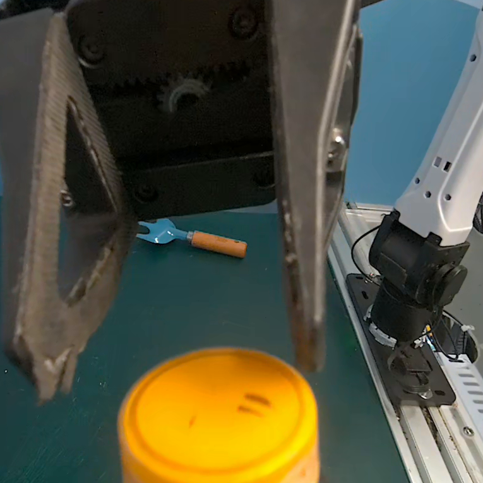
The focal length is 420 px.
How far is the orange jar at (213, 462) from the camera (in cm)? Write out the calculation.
True span ≈ 2.9 cm
Opposite edges: (122, 462), (319, 462)
Span in the image = 319 - 122 = 197 px
Distance = focal length * true span / span in the image = 420 * 2.9 / 197 = 6.2 cm
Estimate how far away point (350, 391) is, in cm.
44.7
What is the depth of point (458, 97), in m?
0.38
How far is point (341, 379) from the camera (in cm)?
45.7
